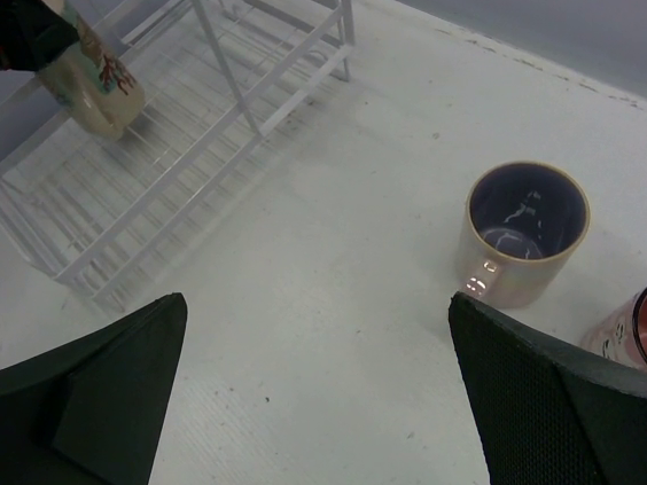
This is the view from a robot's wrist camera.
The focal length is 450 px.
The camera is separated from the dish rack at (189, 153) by 429 millimetres.
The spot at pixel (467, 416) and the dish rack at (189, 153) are 346 millimetres apart.
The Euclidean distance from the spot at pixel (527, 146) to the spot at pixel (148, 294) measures 441 millimetres.
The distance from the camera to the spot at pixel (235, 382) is 433 millimetres.
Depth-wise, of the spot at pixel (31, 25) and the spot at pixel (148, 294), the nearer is the spot at pixel (31, 25).
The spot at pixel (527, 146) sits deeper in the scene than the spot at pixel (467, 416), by 98 millimetres.
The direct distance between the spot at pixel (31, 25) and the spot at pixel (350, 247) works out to 351 millimetres.
